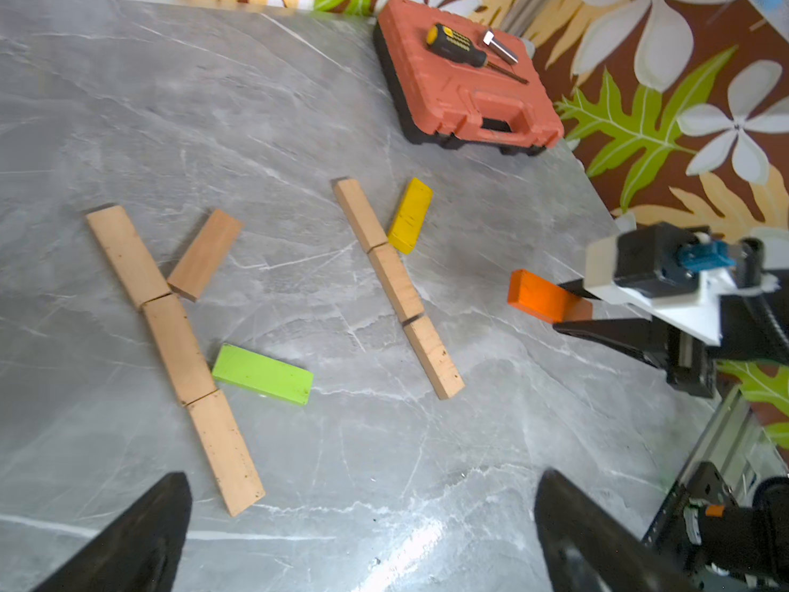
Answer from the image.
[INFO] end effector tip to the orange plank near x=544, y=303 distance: 10.4 inches
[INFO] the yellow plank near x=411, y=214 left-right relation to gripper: right
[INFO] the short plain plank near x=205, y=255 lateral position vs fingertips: left 4.9 inches
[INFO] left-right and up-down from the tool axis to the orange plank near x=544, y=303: right 6.1 inches / down 2.3 inches
